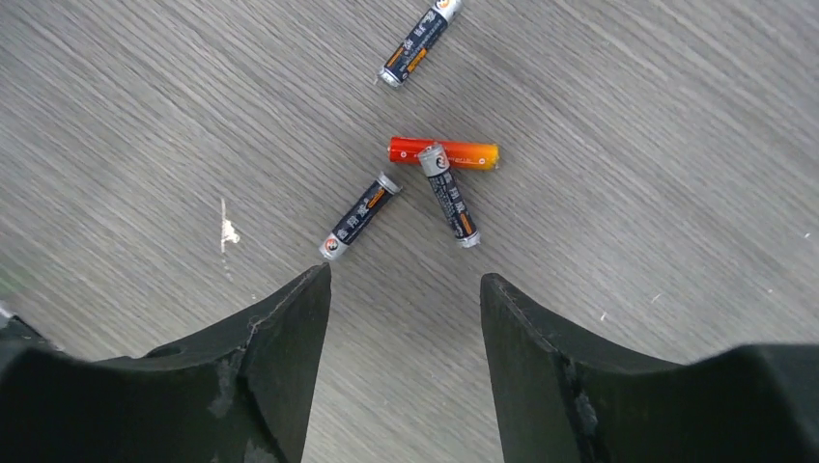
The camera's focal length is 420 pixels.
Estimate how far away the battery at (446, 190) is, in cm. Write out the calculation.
Physical size ≈ 4.3 cm
Edge pixels: (428, 146), (470, 246)
Size in pixels = sqrt((470 - 428)^2 + (246 - 146)^2) = 108 px
Distance from the camera = focal length * physical size / size in pixels = 420 * 4.3 / 108 = 16.7 cm
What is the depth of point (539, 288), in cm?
17.7
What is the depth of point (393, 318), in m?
0.18
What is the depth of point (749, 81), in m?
0.16
